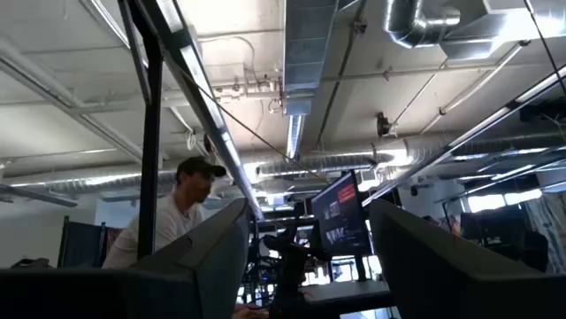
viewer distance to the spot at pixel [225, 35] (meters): 2.730
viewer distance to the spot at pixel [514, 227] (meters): 4.141
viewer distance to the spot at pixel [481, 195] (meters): 5.521
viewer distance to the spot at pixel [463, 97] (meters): 3.929
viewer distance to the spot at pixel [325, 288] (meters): 1.487
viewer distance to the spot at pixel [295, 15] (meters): 2.045
